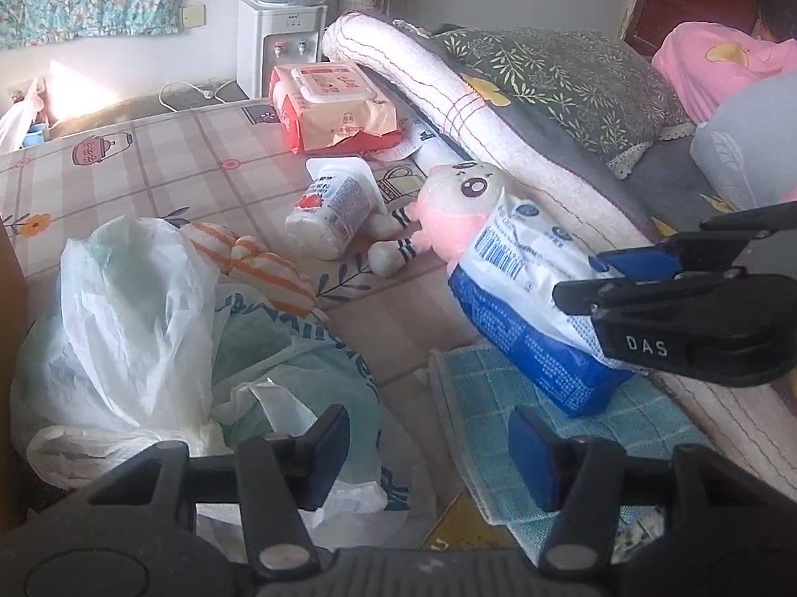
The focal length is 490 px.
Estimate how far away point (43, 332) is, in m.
0.188
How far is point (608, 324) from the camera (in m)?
0.187
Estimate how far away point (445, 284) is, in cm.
38.3
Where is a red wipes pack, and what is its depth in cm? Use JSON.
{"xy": [334, 105], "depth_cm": 46.2}
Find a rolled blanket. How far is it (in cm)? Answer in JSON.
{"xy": [484, 127], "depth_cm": 44.5}
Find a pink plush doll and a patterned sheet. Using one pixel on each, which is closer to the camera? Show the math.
Pink plush doll: pixel (458, 210), depth ≈ 35.5 cm
Patterned sheet: pixel (177, 164), depth ≈ 44.6 cm
Compare the depths: 35.5 < 44.6
Answer: pink plush doll
